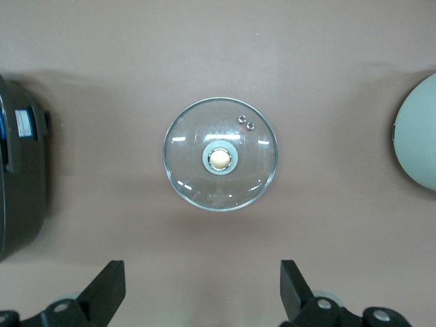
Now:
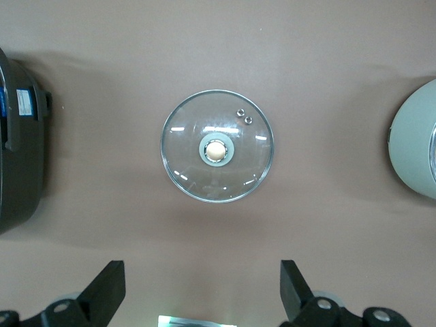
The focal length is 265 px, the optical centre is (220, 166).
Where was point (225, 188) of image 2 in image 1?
[230, 196]
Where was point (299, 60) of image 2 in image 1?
[297, 63]
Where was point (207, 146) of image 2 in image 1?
[211, 155]
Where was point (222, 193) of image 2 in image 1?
[228, 201]
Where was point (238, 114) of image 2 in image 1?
[240, 120]
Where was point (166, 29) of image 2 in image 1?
[162, 40]
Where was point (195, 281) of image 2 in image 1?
[206, 291]
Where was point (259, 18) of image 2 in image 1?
[254, 23]
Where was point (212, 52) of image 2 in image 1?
[209, 59]
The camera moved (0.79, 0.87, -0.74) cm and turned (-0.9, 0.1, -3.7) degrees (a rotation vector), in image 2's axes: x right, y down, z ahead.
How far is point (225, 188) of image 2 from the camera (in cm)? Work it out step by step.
In image 1: (230, 196)
Lens distortion: small
Without the rotation = (230, 196) rotated by (0.9, -0.1, 3.7) degrees = (228, 192)
Disparity in y = 192 - 188 = 4 px, too small to triangulate
Depth by eye ≈ 57.7 cm
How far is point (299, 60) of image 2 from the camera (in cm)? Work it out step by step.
In image 1: (297, 63)
Lens distortion: small
Without the rotation = (297, 63) rotated by (0.9, -0.1, 3.7) degrees = (304, 63)
Disparity in x = 304 - 299 = 5 px, too small to triangulate
Depth by eye ≈ 52.5 cm
